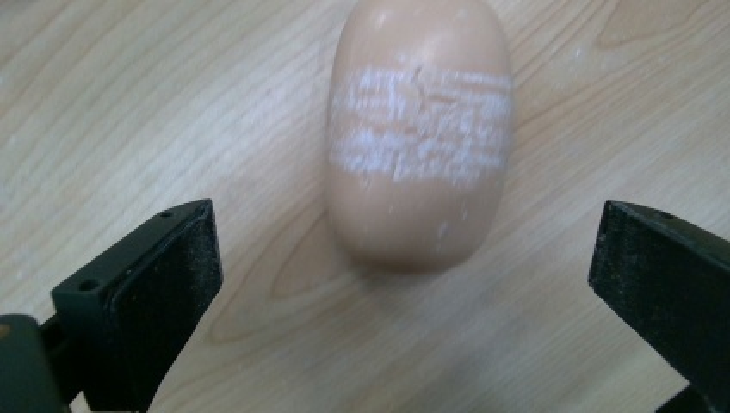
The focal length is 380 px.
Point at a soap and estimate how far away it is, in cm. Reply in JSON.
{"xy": [419, 129], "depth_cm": 10.6}
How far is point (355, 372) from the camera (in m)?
0.139
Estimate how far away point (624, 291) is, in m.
0.082
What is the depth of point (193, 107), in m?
0.129
